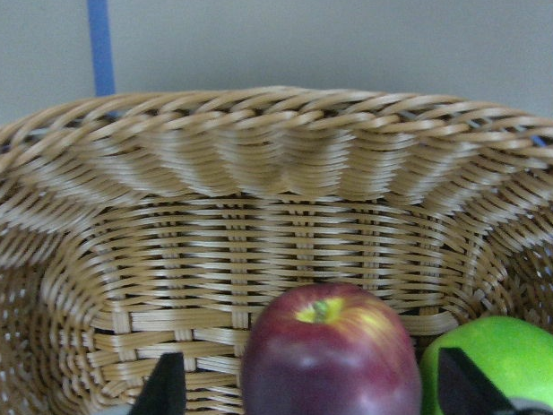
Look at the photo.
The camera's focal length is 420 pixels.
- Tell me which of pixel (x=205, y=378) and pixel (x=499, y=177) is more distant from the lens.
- Pixel (x=205, y=378).
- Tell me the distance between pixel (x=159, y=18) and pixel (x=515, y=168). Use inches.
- ~7.0 inches
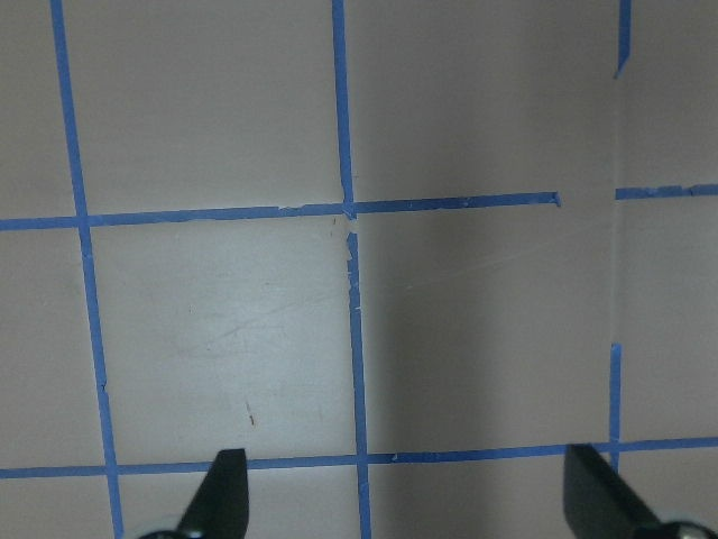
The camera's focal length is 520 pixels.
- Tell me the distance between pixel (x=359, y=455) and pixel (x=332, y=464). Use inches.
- ~1.1 inches
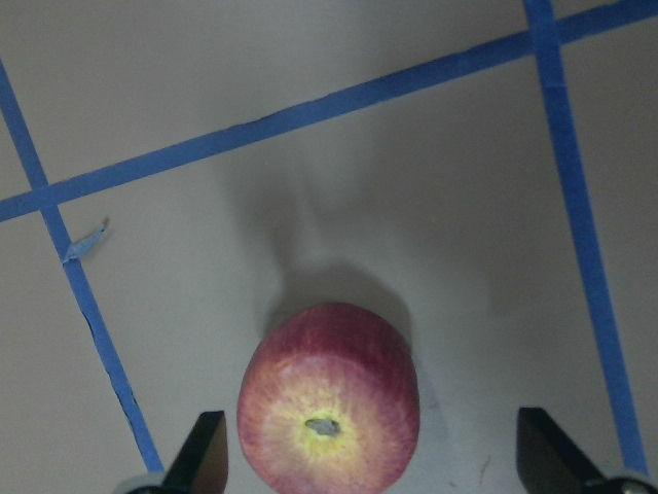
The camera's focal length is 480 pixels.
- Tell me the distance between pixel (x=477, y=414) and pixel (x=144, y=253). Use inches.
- ~7.0 inches
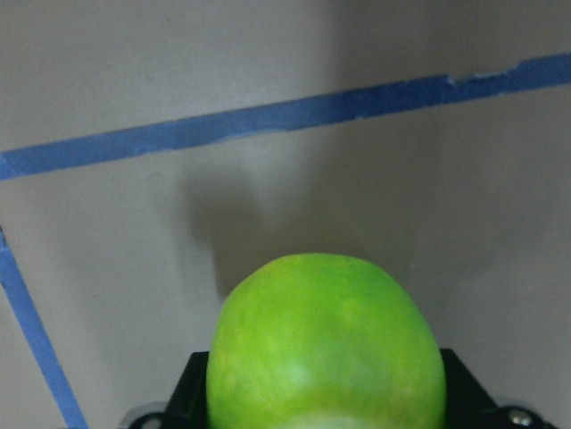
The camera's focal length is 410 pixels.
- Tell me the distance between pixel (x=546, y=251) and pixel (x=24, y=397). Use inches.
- ~9.3 inches
